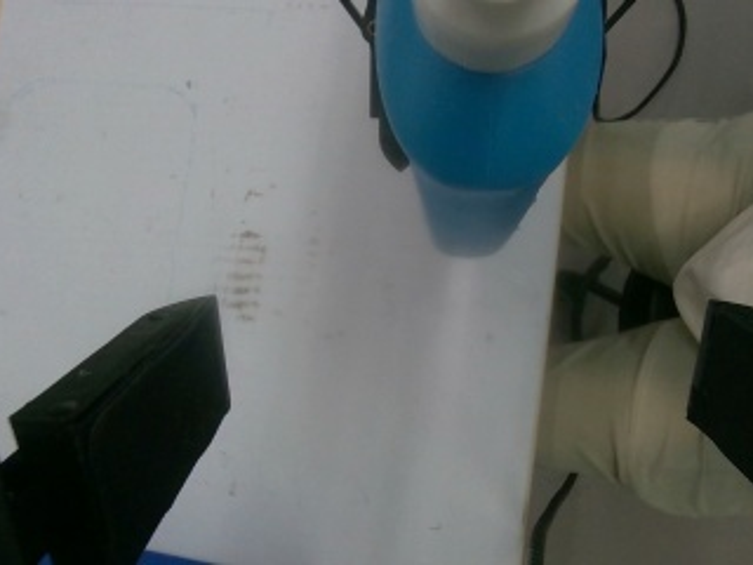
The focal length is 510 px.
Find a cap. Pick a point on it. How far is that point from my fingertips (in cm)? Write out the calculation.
Where the fingertips would meet: pixel (448, 316), depth: about 11.4 cm
Cap: pixel (495, 27), depth: about 9.2 cm
Ahead = object depth - fingertip depth = 9.2 - 11.4 = -2.2 cm
Right of the fingertips: about 0.7 cm
Down from the fingertips: about -5.4 cm
Total distance = sqrt(ahead^2 + right^2 + down^2) = sqrt((-2.2)^2 + 0.7^2 + (-5.4)^2) = 5.9 cm
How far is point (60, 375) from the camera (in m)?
0.423
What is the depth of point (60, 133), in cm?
44.2
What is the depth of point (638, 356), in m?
0.485
